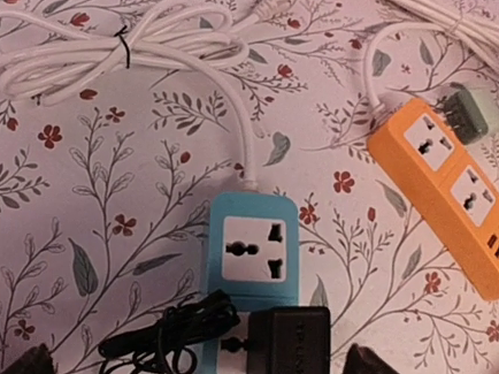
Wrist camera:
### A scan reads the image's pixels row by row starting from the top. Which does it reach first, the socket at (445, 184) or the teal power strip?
The socket.

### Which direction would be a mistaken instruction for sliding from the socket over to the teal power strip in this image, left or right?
Right.

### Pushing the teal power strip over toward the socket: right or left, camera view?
Right.

